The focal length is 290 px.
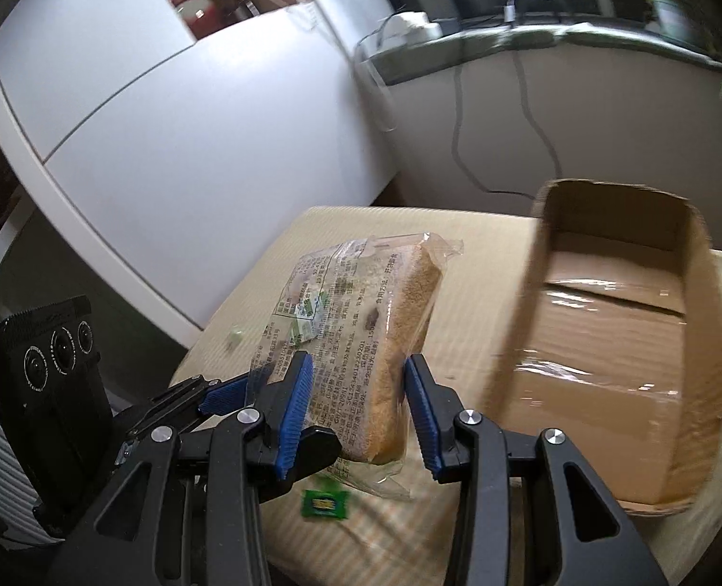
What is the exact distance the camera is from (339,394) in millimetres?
116

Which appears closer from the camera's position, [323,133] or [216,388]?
[216,388]

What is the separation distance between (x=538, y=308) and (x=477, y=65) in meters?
0.48

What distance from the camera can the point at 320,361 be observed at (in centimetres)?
12.8

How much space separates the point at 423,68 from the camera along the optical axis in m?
0.46

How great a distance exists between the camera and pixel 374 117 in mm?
630

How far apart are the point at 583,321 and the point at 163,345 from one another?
1.866 ft

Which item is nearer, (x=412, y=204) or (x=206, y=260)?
(x=206, y=260)

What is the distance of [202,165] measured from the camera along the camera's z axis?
0.39 metres

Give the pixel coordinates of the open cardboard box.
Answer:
[615,319]

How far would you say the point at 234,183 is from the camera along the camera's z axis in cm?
44.3

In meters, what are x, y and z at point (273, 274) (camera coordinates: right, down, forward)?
(-0.136, -0.028, 0.442)

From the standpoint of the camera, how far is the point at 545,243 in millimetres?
221

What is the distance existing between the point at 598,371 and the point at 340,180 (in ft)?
1.95

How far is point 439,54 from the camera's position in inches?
16.46

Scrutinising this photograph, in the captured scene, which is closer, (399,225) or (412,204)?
(399,225)

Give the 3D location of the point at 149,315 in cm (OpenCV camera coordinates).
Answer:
(-32.5, 3.6, 36.7)

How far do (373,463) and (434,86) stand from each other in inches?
25.33
